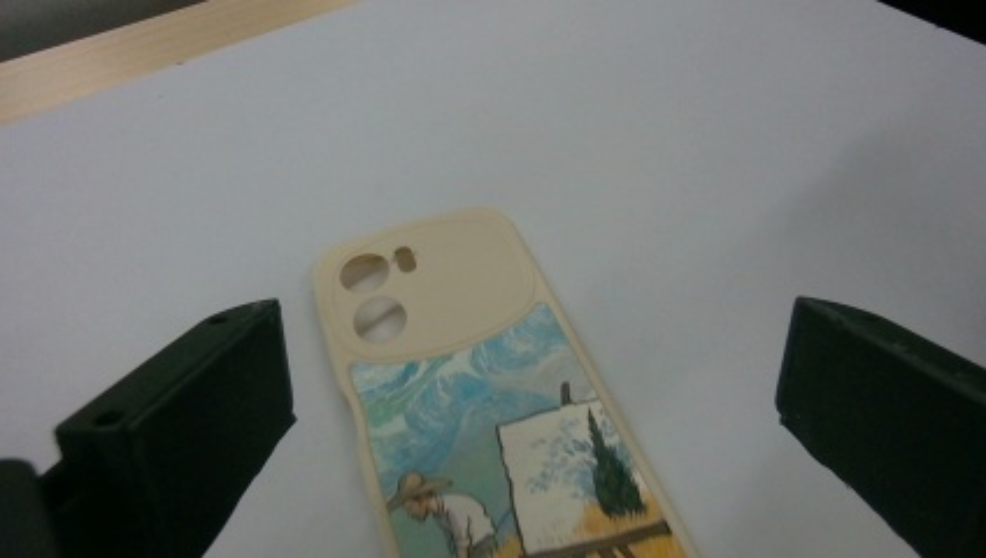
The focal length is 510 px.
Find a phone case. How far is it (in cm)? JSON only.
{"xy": [508, 473], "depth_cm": 16.0}
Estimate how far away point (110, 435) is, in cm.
5.5
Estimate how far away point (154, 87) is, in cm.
25.8
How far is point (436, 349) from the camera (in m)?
0.18
